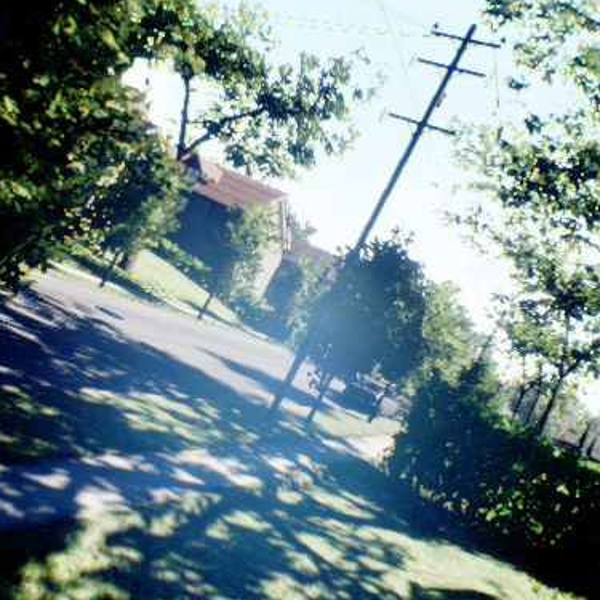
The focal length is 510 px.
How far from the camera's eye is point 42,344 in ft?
36.3

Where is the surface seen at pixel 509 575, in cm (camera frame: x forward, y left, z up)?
(983, -418, -549)

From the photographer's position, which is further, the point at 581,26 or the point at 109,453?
the point at 581,26

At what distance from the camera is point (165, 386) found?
498 inches

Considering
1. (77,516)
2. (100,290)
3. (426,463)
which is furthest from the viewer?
(100,290)

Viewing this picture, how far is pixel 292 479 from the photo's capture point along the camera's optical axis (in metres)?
10.2

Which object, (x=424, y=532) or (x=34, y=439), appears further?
(x=424, y=532)

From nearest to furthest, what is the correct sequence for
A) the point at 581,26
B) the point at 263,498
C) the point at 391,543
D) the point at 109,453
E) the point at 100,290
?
1. the point at 109,453
2. the point at 263,498
3. the point at 391,543
4. the point at 581,26
5. the point at 100,290

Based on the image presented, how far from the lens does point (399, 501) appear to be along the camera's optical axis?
12761 mm

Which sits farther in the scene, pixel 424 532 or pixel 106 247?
pixel 424 532

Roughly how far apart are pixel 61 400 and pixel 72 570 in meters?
4.00

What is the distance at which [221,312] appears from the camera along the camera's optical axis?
37026 mm

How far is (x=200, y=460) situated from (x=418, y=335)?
14119 mm

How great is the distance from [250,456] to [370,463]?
19.7 feet

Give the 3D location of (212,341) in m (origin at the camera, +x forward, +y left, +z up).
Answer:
(23.22, 3.93, -1.92)

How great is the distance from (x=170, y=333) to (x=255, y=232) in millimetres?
9453

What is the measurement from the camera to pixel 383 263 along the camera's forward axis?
15.7m

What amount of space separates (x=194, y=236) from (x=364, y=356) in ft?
125

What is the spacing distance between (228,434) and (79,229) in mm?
6344

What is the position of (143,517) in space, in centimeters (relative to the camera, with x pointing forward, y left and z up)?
(626, 191, -268)

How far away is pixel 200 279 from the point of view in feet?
144

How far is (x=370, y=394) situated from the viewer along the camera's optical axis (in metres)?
24.1

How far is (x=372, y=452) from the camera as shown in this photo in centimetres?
1669
